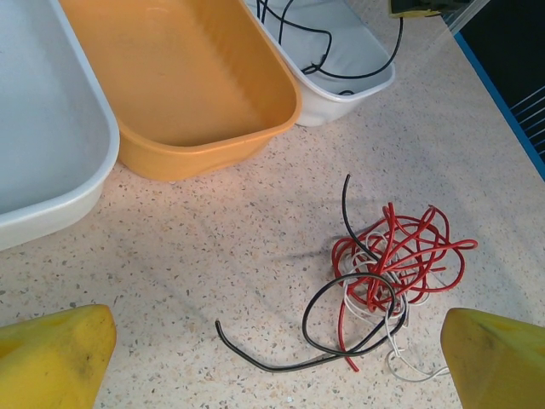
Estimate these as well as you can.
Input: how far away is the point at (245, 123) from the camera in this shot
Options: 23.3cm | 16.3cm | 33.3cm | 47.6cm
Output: 33.3cm
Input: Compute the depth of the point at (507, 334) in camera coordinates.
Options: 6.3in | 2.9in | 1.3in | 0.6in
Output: 2.9in
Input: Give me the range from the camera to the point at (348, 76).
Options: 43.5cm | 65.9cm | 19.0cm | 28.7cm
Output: 43.5cm
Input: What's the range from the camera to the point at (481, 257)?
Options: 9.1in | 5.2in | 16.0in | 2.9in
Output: 16.0in
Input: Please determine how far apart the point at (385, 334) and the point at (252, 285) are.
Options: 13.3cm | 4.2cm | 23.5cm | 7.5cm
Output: 13.3cm
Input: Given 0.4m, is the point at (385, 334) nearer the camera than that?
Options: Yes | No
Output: Yes
